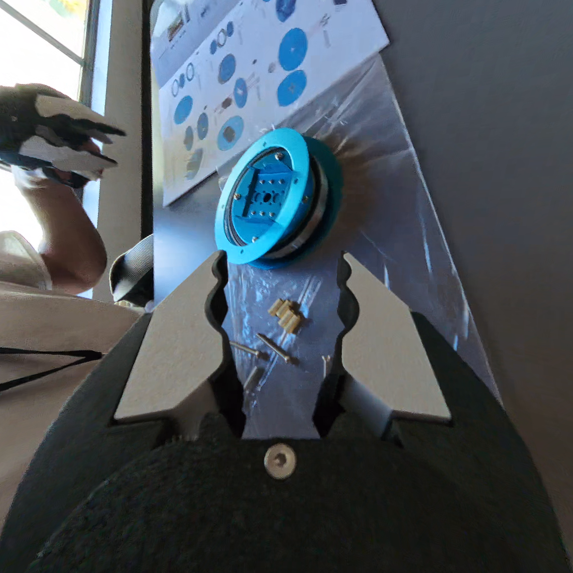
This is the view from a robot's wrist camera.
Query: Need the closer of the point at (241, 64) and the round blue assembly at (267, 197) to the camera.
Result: round blue assembly at (267, 197)
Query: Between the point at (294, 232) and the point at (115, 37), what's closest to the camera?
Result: point at (294, 232)
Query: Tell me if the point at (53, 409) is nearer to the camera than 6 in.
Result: no
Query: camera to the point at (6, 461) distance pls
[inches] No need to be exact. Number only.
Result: 10
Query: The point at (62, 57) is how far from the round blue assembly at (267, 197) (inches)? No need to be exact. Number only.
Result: 118
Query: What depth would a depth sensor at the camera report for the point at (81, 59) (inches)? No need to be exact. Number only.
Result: 80
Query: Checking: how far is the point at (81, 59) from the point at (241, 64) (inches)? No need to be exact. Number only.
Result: 112
